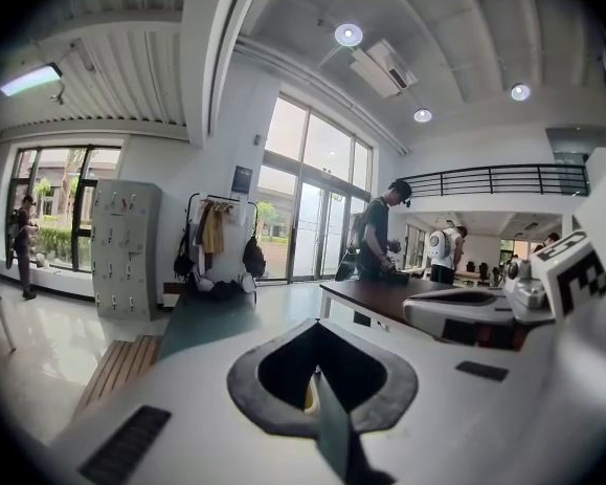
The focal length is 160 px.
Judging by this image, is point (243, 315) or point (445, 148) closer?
point (243, 315)

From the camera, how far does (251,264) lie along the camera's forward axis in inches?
96.63

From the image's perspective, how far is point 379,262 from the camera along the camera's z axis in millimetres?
1403

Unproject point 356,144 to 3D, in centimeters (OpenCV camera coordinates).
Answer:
(165.0, -313.9, 433.7)

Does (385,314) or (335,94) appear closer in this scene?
(385,314)

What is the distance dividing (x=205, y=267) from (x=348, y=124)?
4912 mm

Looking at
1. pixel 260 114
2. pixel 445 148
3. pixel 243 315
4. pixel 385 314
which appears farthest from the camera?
pixel 445 148

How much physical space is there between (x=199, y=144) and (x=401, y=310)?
10.588ft

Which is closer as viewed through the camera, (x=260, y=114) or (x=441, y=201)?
(x=260, y=114)

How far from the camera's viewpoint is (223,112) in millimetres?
2244

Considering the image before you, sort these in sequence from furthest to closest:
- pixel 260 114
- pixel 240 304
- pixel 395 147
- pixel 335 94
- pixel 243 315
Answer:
pixel 395 147 → pixel 335 94 → pixel 260 114 → pixel 240 304 → pixel 243 315

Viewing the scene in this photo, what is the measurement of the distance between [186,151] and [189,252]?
164.4 cm

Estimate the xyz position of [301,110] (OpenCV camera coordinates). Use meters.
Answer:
(-0.084, -3.339, 3.302)

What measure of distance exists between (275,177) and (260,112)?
1.38 metres

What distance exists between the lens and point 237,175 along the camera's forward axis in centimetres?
253.4

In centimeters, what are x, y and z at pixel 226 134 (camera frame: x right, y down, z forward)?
(-138.3, -189.5, 235.1)

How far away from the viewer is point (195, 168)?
86.04 inches

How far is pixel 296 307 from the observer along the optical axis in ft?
7.75

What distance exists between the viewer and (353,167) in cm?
420.6

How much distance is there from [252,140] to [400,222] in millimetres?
5484

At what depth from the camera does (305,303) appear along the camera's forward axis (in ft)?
8.42

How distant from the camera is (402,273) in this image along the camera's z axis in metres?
1.35

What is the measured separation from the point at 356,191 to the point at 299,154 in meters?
1.99
